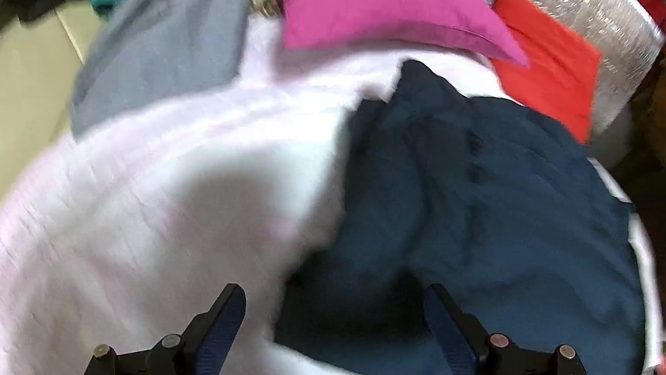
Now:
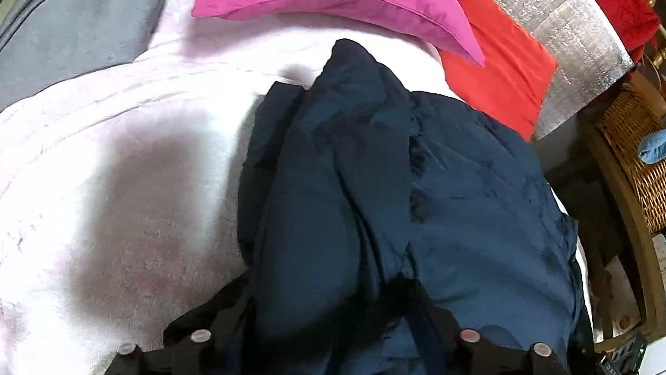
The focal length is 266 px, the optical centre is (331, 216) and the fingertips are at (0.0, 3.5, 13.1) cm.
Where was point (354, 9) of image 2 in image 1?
[410, 33]
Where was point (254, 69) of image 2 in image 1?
[337, 88]
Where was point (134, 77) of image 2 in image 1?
[235, 96]
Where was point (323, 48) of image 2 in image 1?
[391, 67]
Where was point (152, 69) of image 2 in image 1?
[249, 90]
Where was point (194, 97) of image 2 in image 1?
[296, 111]
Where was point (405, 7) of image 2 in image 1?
[450, 26]
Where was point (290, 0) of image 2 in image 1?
[359, 30]
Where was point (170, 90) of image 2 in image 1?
[274, 106]
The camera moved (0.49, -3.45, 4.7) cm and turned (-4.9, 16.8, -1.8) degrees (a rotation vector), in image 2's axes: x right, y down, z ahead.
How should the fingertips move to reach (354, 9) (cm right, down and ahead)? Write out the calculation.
Same point in image 1: (410, 33)
Lens distortion: too large to triangulate
Depth: about 20.2 cm
Right of the camera: about 2.2 cm
Down from the camera: about -20.2 cm
Offset = (right, down, depth) - fingertips = (2.2, -20.2, 20.2) - (0.0, 3.5, 13.1) = (2.2, -23.7, 7.1) cm
Is that point where the fingertips would close? no
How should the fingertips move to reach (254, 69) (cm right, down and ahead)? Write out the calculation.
Same point in image 1: (337, 88)
Lens distortion: too large to triangulate
Depth: about 23.0 cm
Right of the camera: about -7.8 cm
Down from the camera: about -14.7 cm
Offset = (right, down, depth) - fingertips = (-7.8, -14.7, 23.0) - (0.0, 3.5, 13.1) = (-7.8, -18.2, 9.9) cm
Is that point where the fingertips would close? no
